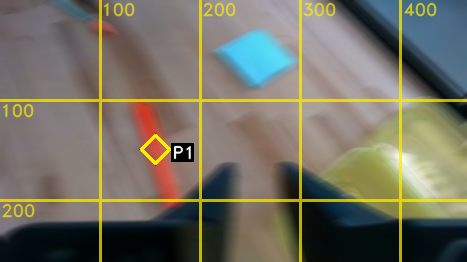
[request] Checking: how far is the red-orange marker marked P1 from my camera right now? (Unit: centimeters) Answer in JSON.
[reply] {"estimate_cm": 25.6}
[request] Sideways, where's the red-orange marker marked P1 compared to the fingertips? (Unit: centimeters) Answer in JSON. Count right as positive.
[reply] {"right_cm": -10.2}
